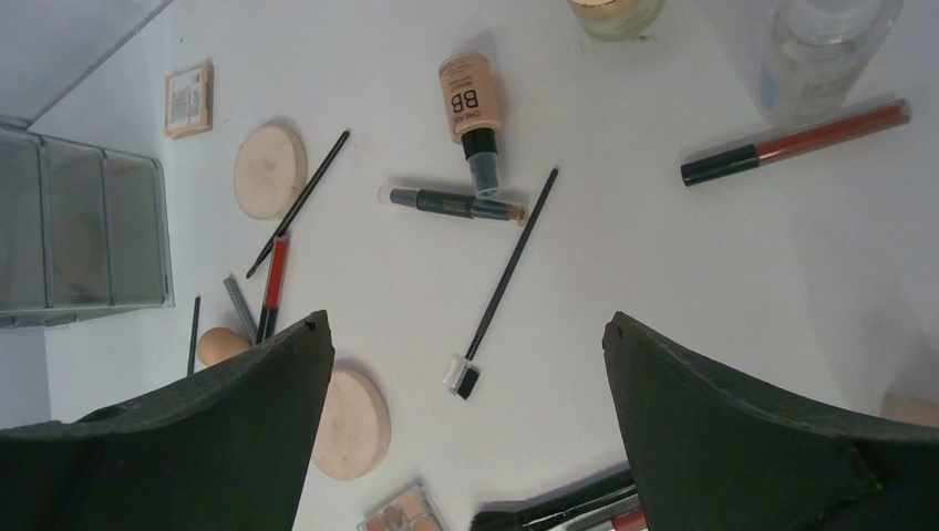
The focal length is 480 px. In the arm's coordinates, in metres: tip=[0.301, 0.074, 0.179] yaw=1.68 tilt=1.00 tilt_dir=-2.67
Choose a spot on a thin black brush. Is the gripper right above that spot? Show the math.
Thin black brush: at (605, 492)
Going straight down, the gripper lands at: (601, 296)
Error right in the image ≈ 0.004 m
Error up in the image ≈ -0.120 m
Image right, in the arm's axes = (cos(yaw), sin(yaw)) = (cos(1.68), sin(1.68)) = (-0.109, 0.994)
Image up, in the arm's axes = (-sin(yaw), cos(yaw)) = (-0.994, -0.109)
Move = error right × image right + error up × image up = 0.004 × (-0.109, 0.994) + (-0.120) × (-0.994, -0.109) = (0.119, 0.017) m
Target = tip + move = (0.301, 0.074) + (0.119, 0.017) = (0.420, 0.091) m
Length of the move = √(0.119² + 0.017²) = 0.120 m
Lined up (within 0.02 m)? 0.120 ≥ 0.02, so no
